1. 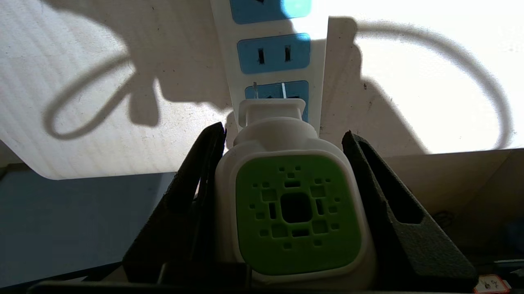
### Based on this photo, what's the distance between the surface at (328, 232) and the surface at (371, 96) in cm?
13.5 cm.

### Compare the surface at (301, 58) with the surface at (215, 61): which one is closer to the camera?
The surface at (301, 58).

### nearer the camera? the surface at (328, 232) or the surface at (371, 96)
The surface at (328, 232).

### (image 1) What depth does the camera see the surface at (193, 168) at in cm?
9.5 cm.

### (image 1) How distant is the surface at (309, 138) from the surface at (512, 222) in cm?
163.5 cm.

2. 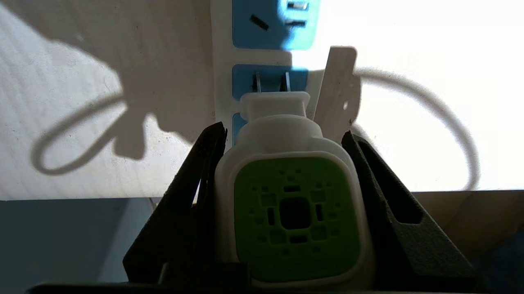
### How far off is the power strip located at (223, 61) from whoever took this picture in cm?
12.8 cm.

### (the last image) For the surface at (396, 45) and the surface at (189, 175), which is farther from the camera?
The surface at (396, 45).

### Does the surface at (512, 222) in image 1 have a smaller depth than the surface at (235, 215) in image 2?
No.

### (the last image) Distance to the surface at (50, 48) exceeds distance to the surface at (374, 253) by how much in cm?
4.9 cm.

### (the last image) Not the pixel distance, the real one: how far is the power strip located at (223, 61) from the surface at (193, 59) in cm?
1.8 cm.

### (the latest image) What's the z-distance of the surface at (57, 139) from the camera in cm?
16.2 cm.

